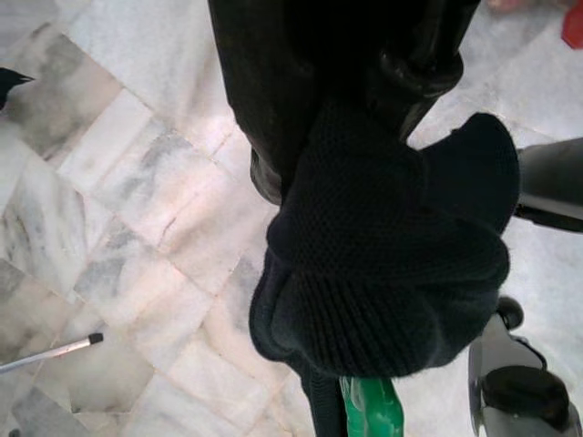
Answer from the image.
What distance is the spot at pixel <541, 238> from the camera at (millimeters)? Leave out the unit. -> 660
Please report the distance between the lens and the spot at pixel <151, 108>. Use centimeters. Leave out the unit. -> 84.5
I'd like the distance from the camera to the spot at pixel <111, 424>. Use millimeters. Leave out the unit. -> 968
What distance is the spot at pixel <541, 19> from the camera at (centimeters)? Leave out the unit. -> 63.9
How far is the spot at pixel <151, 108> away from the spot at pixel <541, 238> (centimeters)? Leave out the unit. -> 85.7
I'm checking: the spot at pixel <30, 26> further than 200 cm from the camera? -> no
